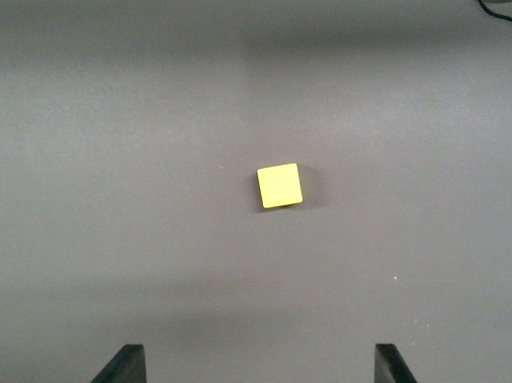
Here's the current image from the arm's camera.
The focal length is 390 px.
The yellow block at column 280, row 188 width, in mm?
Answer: 50 mm
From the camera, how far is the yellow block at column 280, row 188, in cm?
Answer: 49.8 cm
